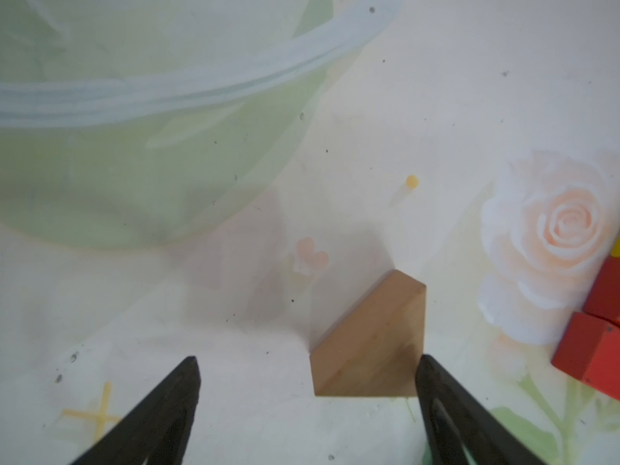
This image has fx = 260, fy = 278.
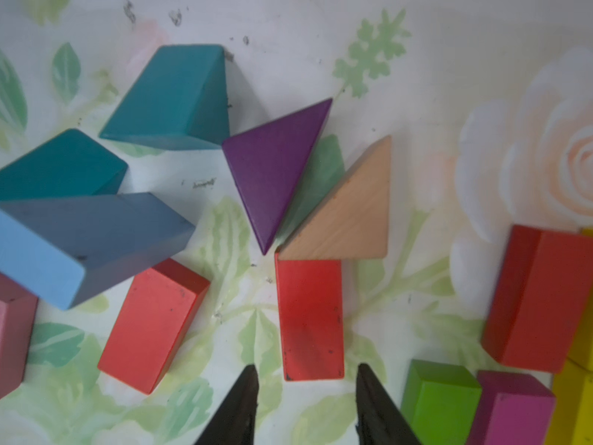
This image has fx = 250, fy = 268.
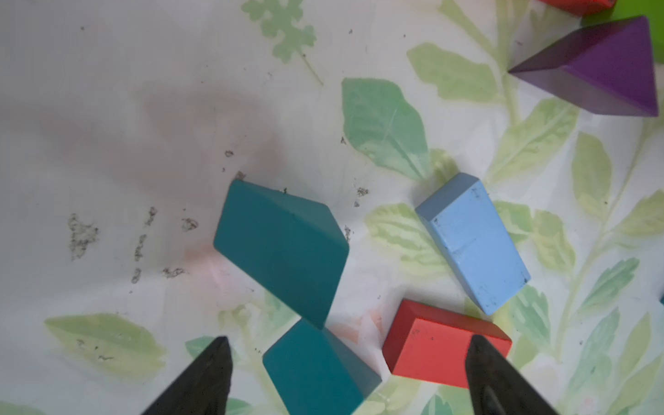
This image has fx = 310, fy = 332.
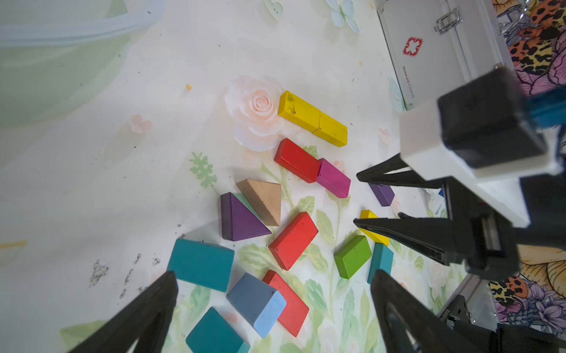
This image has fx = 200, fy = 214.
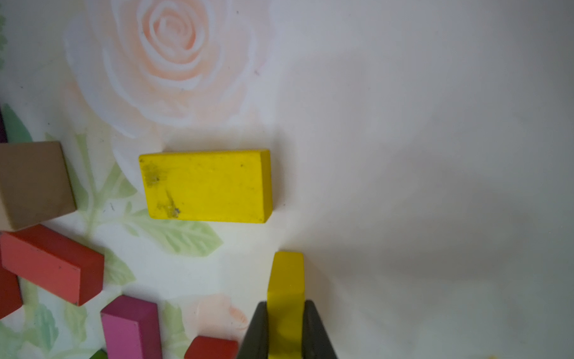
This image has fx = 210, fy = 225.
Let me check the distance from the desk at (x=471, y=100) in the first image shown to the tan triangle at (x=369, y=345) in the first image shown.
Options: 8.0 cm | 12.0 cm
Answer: 12.0 cm
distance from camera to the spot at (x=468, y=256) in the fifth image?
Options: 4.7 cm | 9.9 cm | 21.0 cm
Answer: 9.9 cm
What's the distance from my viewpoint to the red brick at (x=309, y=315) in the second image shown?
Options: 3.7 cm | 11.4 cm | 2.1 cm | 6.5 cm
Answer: 11.4 cm
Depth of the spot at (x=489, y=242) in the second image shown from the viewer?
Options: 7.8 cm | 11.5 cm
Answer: 11.5 cm
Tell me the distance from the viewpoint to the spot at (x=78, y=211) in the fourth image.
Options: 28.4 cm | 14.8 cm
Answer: 14.8 cm
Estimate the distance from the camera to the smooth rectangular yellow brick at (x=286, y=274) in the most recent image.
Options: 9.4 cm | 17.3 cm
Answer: 9.4 cm
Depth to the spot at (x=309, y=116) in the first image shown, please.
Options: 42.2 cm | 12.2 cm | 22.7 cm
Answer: 12.2 cm
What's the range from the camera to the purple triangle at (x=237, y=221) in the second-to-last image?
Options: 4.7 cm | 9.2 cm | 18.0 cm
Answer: 18.0 cm
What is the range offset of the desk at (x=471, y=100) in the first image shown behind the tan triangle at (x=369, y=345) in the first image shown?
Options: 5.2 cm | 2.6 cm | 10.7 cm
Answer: 2.6 cm
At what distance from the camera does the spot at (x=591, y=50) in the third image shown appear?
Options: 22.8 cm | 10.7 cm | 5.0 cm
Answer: 10.7 cm
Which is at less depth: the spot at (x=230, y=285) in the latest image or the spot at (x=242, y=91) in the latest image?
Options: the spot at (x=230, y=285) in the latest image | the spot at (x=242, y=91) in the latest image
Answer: the spot at (x=242, y=91) in the latest image
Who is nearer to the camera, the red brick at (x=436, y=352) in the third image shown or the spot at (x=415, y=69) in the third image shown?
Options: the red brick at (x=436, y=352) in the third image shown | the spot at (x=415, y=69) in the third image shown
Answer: the spot at (x=415, y=69) in the third image shown
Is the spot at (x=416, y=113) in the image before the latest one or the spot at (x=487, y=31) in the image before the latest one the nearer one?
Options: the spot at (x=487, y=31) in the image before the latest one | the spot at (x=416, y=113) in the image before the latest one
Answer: the spot at (x=416, y=113) in the image before the latest one
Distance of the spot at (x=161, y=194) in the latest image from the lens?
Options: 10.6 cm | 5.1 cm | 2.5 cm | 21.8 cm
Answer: 10.6 cm
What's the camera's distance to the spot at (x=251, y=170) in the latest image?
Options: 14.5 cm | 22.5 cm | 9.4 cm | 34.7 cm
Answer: 9.4 cm
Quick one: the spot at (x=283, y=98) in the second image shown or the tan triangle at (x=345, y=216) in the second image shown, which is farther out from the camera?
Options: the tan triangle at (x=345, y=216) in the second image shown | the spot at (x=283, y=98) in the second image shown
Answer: the spot at (x=283, y=98) in the second image shown
